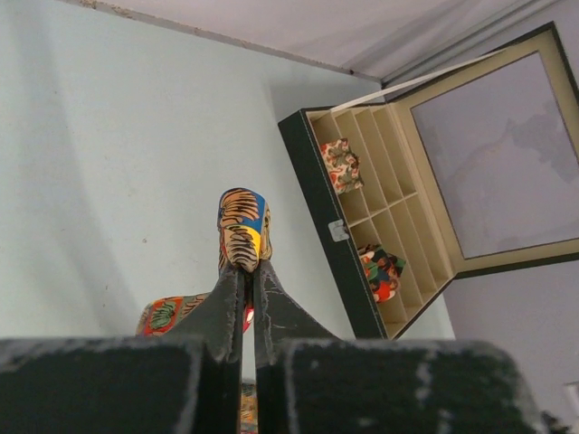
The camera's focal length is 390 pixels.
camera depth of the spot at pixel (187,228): 401 millimetres
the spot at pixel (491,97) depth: 638 millimetres
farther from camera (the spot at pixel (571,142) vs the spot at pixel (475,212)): the spot at pixel (475,212)
